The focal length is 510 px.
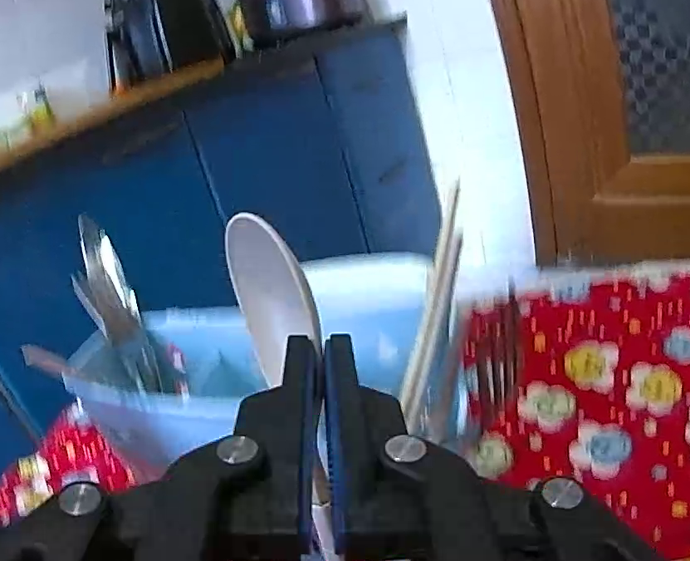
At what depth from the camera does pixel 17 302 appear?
0.589 m

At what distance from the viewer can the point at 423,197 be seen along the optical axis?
1.464 metres

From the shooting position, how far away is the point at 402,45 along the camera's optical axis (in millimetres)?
1309

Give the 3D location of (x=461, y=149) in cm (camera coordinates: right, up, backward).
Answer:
(33.9, 37.2, -141.1)

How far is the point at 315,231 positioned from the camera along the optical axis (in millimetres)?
1082

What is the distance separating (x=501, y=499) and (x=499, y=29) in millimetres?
1313

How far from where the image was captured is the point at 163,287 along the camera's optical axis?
78.9 cm

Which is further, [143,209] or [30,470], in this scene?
[143,209]

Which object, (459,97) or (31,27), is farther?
(459,97)

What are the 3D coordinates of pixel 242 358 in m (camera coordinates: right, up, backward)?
(-0.053, -0.041, -0.260)

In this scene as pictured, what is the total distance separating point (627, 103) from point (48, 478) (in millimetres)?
1343

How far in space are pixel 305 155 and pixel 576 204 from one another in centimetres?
77.6

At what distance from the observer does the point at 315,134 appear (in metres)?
1.053

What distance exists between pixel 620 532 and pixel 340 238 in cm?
110.0

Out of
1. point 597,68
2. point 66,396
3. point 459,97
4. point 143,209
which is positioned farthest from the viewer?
point 459,97

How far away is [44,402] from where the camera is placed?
2.066 feet

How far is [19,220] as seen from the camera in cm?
57.9

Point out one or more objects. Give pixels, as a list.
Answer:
- white spoon [271, 301]
